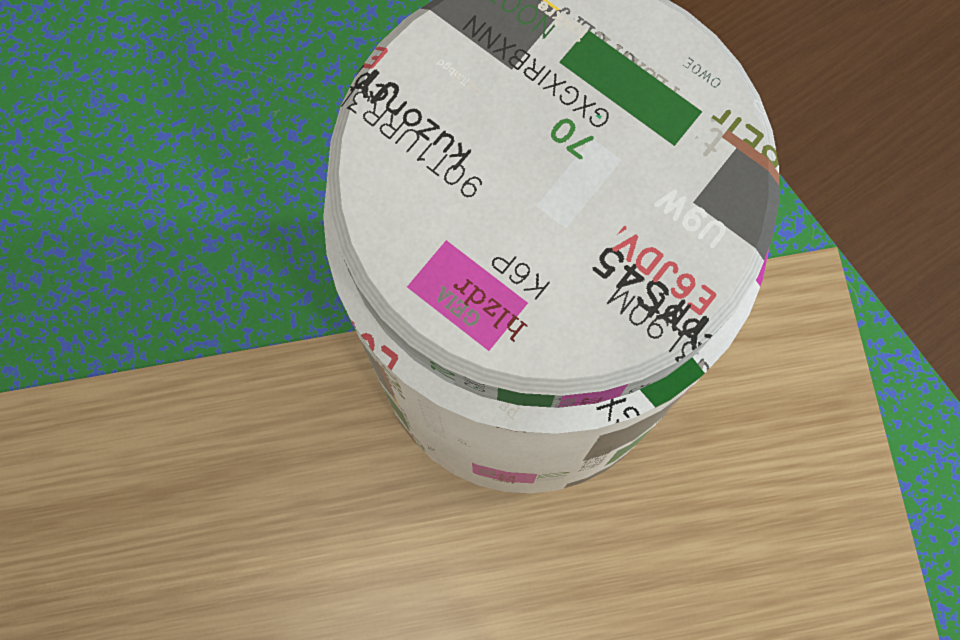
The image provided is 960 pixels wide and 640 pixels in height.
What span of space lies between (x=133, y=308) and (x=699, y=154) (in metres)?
0.18

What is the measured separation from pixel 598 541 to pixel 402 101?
148 millimetres

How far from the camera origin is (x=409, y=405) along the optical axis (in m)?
0.21

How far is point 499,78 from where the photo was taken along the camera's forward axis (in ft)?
0.58

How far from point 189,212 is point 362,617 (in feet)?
0.37

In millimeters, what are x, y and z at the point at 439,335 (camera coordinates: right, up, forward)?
(-6, -2, 169)

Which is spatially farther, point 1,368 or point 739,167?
point 1,368

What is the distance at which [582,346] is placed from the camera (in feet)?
0.55

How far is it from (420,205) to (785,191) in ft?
0.54

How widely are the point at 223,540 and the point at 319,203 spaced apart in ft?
0.29

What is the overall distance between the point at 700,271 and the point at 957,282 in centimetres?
110.5

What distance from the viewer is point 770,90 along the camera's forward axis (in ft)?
4.04

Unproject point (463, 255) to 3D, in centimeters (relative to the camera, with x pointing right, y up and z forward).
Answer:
(-0.2, 0.9, 17.2)

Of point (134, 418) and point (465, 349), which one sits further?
point (134, 418)

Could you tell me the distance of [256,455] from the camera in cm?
29.5

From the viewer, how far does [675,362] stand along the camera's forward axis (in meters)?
0.17

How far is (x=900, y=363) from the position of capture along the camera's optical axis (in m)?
0.30

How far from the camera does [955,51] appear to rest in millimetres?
1241

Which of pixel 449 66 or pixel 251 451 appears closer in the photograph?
pixel 449 66

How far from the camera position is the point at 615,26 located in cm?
18.0

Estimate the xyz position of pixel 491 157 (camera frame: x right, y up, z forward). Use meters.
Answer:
(0.002, 0.024, 0.175)
